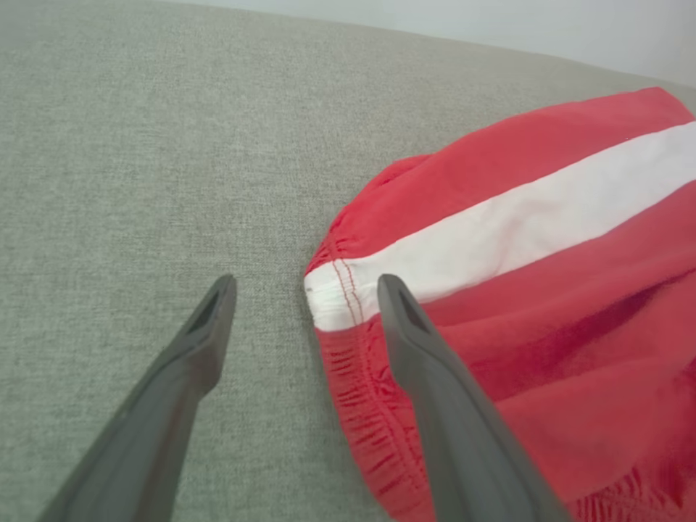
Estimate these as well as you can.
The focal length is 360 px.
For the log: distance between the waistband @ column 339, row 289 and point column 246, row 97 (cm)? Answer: About 13.5 cm.
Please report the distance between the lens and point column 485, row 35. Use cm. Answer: About 50.9 cm.
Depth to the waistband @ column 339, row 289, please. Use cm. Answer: About 12.5 cm.
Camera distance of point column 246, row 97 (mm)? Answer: About 194 mm.
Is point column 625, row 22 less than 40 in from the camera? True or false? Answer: True.
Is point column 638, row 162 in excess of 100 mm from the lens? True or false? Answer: True.
